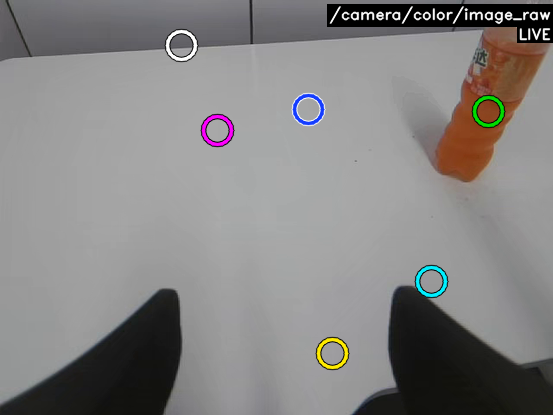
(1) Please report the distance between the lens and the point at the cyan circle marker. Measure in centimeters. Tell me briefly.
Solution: 40.4 cm or so.
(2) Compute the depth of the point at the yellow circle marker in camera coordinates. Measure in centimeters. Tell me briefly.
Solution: I'd estimate 35.8 cm.
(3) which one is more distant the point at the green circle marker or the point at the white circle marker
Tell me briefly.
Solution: That's the point at the white circle marker.
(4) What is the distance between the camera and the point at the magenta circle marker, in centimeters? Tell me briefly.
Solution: Around 56.2 cm.
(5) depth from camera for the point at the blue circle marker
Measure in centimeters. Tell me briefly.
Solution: 59.2 cm or so.
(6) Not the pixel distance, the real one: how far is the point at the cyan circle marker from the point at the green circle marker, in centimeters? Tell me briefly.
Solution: Somewhere around 18.6 cm.
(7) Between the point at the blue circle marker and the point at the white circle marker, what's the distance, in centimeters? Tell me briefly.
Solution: approx 35.5 cm
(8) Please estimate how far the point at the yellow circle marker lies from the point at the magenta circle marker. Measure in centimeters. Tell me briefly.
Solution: Best guess: 32.2 cm.
